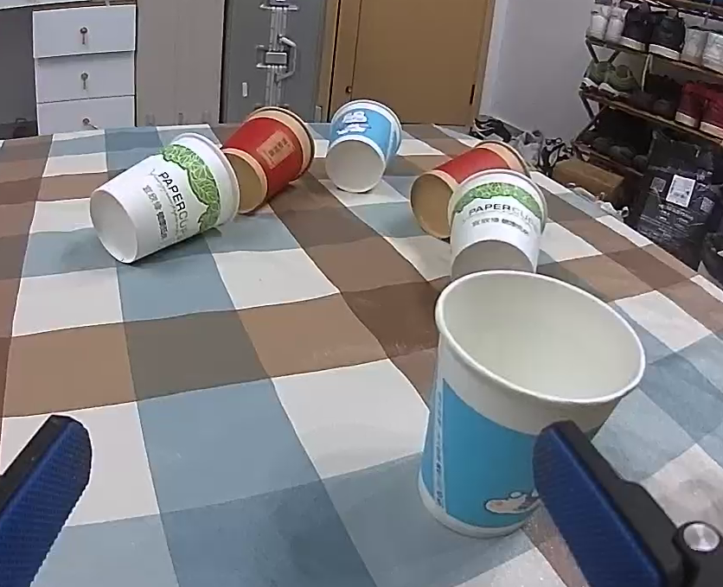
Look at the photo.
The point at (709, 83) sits 143.1 cm from the camera.
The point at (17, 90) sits 166.1 cm from the camera.
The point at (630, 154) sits 171.3 cm from the camera.
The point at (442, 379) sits 16.8 cm from the camera.
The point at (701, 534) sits 7.1 cm from the camera.
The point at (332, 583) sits 16.8 cm from the camera.
